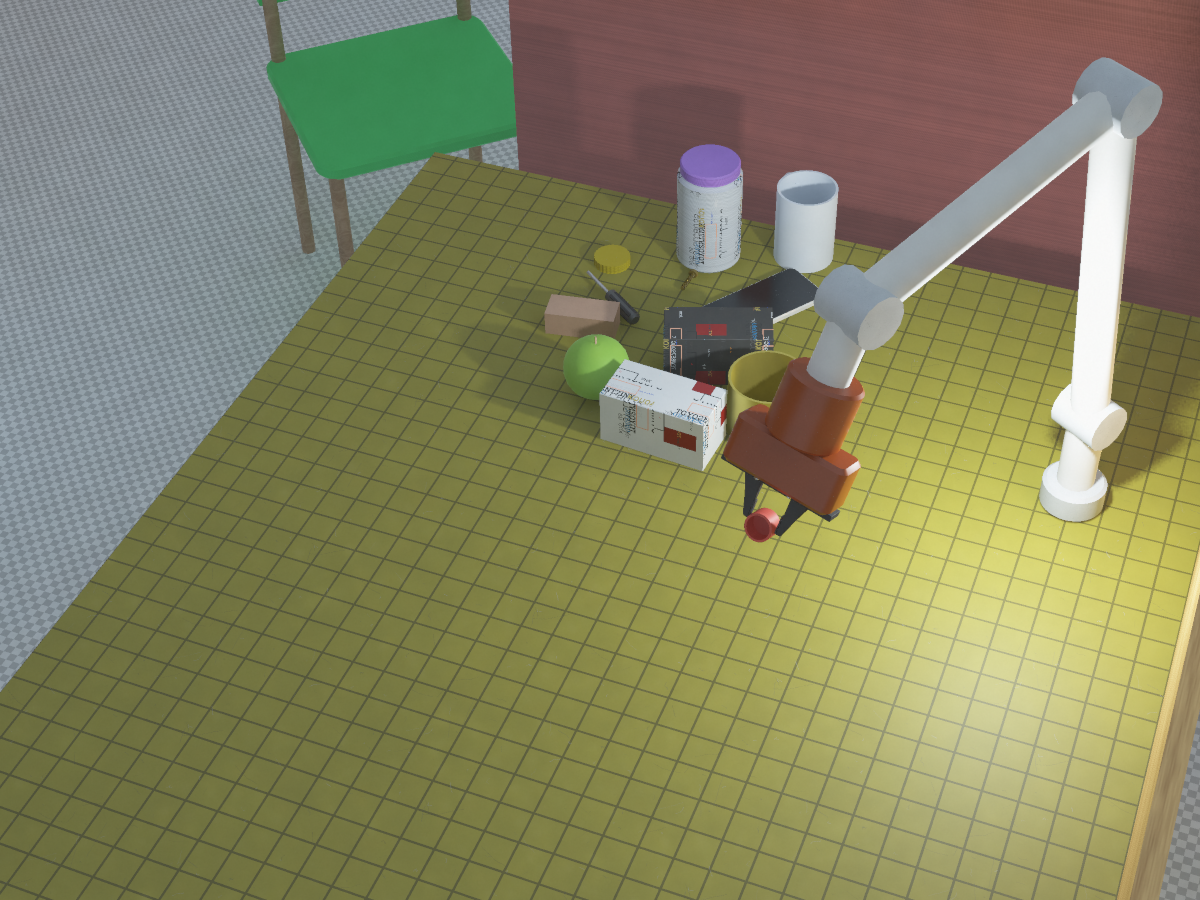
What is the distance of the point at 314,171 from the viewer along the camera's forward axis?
4.15 metres

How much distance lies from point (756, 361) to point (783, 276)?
0.797 ft

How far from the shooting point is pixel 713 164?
2.31 m

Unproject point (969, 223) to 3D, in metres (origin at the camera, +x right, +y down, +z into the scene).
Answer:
(0.320, -0.196, 1.629)

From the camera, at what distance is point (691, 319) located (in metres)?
2.21

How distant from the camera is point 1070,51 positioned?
245.8 centimetres

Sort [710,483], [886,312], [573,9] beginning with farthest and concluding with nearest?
[573,9], [710,483], [886,312]

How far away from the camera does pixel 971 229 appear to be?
5.348 ft

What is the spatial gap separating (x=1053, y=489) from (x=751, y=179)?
2.981 feet

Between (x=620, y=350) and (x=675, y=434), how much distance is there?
141 millimetres

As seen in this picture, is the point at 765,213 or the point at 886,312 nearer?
the point at 886,312

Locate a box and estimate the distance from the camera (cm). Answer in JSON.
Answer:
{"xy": [663, 414], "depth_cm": 209.6}

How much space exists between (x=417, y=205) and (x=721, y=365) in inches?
21.24

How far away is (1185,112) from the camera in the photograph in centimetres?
245.3

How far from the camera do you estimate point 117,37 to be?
4583mm

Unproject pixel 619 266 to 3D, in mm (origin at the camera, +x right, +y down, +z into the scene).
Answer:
(25, -233, 2388)

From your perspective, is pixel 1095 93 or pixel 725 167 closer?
pixel 1095 93

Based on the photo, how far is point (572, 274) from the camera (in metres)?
2.40
